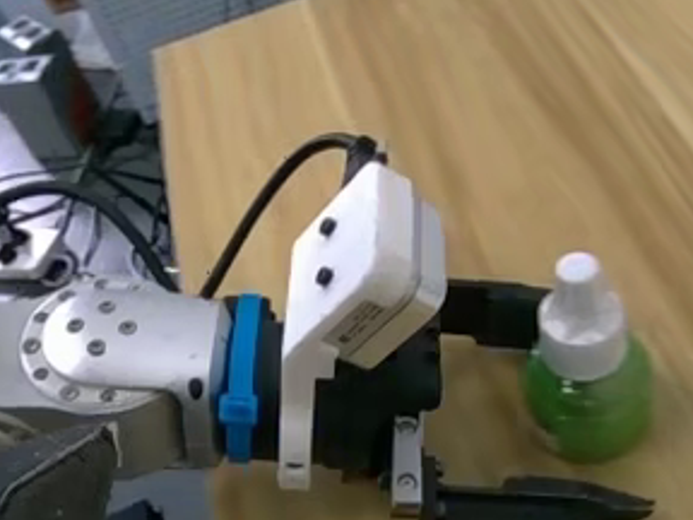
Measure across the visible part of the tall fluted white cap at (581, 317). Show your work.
Actual span ≈ 2.7 cm
Opposite edges: (540, 317), (624, 317)
Span in the image = 624 - 540 = 84 px
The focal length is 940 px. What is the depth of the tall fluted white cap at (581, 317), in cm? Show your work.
Depth = focal length * actual span / span in the image = 940 * 2.7 / 84 = 30.2 cm
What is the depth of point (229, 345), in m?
0.313
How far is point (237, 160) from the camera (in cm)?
49.5
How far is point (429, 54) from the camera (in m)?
0.519
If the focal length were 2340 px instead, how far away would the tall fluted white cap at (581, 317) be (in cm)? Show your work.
Depth = focal length * actual span / span in the image = 2340 * 2.7 / 84 = 75.2 cm
